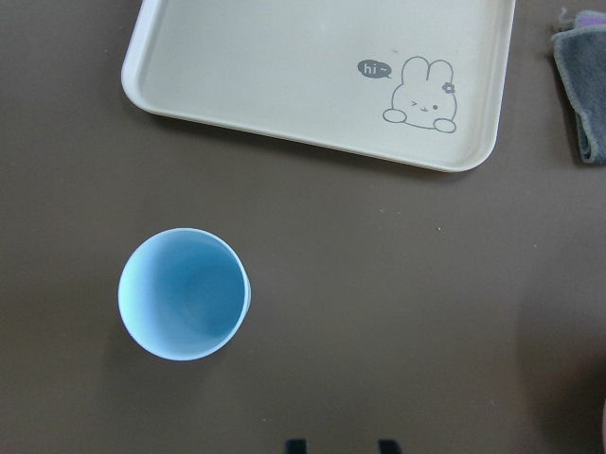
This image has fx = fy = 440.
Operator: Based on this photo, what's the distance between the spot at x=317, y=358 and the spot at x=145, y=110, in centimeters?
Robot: That's roughly 24.1 centimeters.
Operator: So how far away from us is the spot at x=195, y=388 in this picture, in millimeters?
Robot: Around 326 millimeters.
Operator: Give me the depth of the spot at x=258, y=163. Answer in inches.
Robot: It's roughly 14.0 inches from the lens.
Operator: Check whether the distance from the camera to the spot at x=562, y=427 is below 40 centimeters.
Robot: yes
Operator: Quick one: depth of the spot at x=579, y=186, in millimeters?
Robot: Around 347 millimeters.
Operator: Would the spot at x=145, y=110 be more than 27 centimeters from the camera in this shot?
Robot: yes
